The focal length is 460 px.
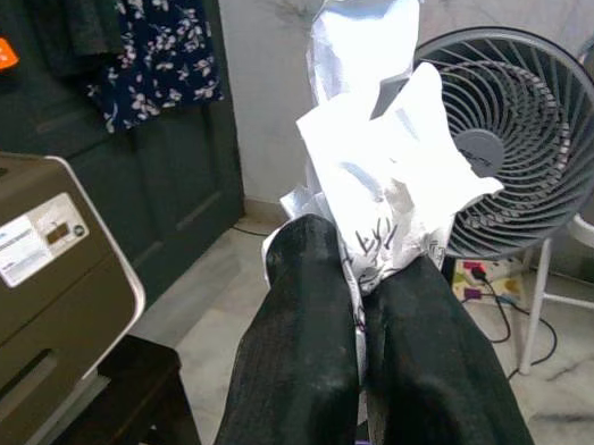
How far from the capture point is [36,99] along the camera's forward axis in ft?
2.973

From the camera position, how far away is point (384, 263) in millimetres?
74

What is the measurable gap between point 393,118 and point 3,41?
92.6cm

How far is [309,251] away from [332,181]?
14mm

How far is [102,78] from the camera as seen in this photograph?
984 millimetres

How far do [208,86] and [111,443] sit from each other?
0.924 m

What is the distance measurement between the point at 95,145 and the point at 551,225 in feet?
3.033

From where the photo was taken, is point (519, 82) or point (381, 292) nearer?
point (381, 292)

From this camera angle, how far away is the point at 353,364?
6.1cm

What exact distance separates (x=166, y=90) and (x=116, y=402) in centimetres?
83.1

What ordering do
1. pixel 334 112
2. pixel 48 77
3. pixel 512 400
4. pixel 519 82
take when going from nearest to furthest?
pixel 512 400 < pixel 334 112 < pixel 519 82 < pixel 48 77

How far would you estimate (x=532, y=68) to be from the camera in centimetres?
46.9

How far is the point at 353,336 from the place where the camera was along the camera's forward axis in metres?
0.064

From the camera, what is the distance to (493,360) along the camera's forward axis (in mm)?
65

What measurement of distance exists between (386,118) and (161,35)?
46.07 inches

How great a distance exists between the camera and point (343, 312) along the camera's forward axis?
0.065 m

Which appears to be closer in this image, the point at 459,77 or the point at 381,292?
the point at 381,292

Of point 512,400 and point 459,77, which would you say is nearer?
point 512,400

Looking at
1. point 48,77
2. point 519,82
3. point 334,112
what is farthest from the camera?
point 48,77

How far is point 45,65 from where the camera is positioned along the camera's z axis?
0.914 meters

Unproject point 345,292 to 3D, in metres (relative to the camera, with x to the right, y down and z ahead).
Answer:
(0.007, 0.010, 0.069)

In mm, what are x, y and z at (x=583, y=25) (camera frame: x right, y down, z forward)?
(653, -450, 1032)

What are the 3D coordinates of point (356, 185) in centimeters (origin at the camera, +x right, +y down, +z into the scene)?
(1.0, -0.6, 8.1)
